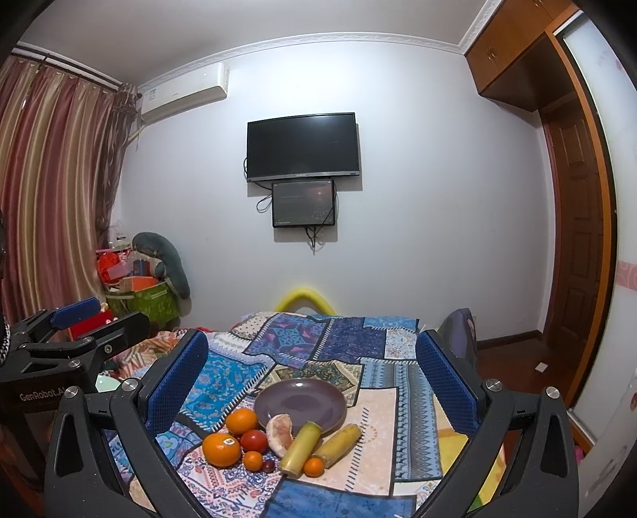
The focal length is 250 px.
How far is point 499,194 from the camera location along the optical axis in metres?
1.37

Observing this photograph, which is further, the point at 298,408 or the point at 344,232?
the point at 344,232

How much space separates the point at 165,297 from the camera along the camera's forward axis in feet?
5.16

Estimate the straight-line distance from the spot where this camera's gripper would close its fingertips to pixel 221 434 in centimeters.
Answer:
35.9

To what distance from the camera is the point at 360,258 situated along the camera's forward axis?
1562 millimetres

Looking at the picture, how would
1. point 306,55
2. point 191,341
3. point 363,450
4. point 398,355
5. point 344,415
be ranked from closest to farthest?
point 191,341 < point 363,450 < point 344,415 < point 398,355 < point 306,55

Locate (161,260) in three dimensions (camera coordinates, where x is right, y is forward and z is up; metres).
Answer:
(-1.090, 1.554, 0.027)

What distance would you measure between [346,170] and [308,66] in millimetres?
923

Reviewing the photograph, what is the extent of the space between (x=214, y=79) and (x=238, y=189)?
919 millimetres

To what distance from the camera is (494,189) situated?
1.37 m

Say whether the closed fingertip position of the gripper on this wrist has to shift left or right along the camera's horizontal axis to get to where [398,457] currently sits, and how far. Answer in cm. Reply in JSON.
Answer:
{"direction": "right", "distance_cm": 15.0}

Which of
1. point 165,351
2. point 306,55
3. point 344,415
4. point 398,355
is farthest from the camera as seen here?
point 306,55

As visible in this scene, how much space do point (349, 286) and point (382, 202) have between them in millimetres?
581

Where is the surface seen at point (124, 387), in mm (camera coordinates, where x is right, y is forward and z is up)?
(-67, 61, -44)

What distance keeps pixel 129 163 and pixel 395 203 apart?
7.500 ft

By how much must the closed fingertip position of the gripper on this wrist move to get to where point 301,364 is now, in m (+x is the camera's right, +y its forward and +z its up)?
(-0.029, 0.528, -0.246)

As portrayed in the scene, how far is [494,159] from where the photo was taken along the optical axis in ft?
4.37

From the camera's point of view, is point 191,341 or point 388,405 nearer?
point 191,341

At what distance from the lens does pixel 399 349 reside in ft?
2.22

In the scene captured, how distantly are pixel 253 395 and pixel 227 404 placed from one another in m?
0.07

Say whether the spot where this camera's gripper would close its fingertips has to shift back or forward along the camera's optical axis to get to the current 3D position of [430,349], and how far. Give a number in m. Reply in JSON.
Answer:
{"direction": "back", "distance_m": 0.033}

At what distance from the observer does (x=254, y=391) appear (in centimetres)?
51.5

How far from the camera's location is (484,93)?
1.21 meters

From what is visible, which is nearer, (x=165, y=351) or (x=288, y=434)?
(x=288, y=434)

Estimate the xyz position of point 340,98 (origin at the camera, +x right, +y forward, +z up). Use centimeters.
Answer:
(20.2, 141.7, 114.0)

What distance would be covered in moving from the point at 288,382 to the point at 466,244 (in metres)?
1.51

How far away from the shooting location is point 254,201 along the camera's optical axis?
159.0cm
